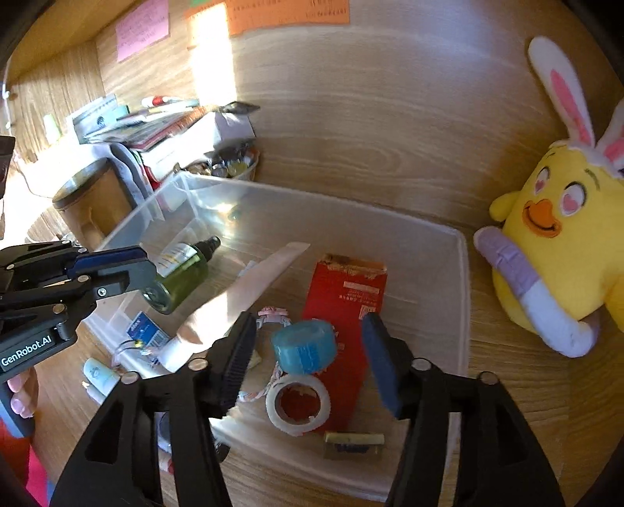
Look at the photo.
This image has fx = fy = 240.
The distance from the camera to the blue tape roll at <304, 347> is 13.0 centimeters.
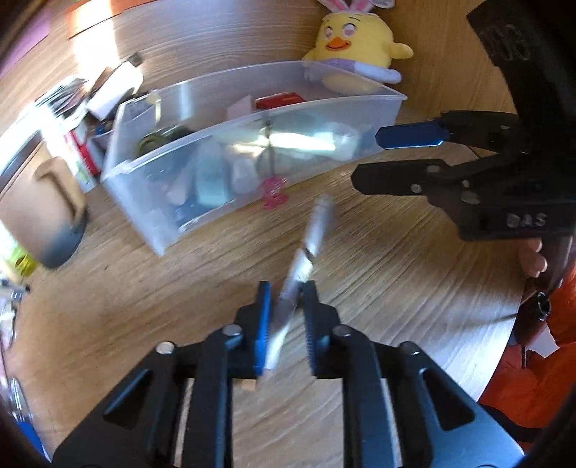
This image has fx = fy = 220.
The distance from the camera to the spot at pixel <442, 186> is 8.1 centimeters.
